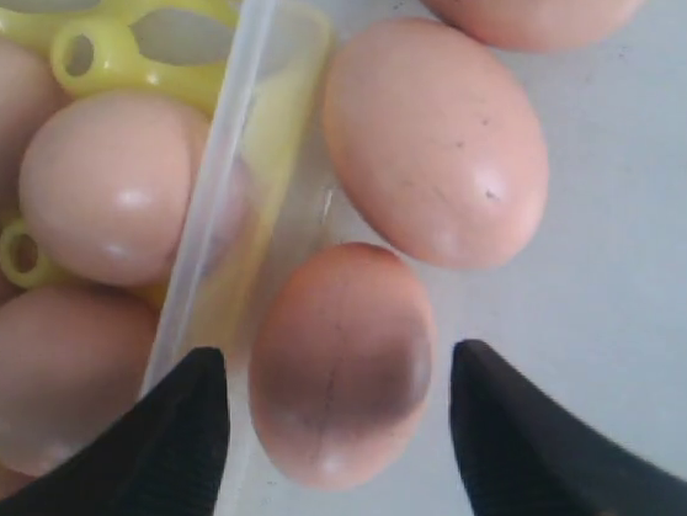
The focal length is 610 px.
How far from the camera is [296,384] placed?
0.129 metres

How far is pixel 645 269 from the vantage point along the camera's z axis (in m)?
0.147

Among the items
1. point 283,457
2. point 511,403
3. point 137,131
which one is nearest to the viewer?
point 511,403

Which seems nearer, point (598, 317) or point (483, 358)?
point (483, 358)

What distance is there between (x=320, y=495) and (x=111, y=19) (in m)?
0.139

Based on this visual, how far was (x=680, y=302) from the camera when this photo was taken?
0.479ft

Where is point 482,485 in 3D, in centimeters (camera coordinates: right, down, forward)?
(2.3, 3.8, 10.5)

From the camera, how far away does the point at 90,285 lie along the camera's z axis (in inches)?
5.34

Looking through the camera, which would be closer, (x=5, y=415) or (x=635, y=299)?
(x=5, y=415)

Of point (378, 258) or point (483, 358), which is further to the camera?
point (378, 258)

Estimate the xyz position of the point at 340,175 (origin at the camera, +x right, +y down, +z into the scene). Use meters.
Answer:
(-0.001, -0.018, 0.132)

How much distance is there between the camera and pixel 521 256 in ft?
0.509

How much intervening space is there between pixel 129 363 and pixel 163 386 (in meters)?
0.031

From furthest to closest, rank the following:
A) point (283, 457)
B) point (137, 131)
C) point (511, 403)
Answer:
1. point (283, 457)
2. point (137, 131)
3. point (511, 403)

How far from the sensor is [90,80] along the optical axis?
134 millimetres

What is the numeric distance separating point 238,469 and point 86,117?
0.379ft

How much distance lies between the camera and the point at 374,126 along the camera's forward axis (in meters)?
0.120

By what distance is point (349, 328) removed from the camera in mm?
128

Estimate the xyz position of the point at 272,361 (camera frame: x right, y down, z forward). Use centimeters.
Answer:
(-1.5, 2.2, 13.3)

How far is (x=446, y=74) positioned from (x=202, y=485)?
87mm

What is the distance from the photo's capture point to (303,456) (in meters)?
0.132

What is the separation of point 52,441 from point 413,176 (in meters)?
0.087

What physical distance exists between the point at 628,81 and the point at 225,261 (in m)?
0.102
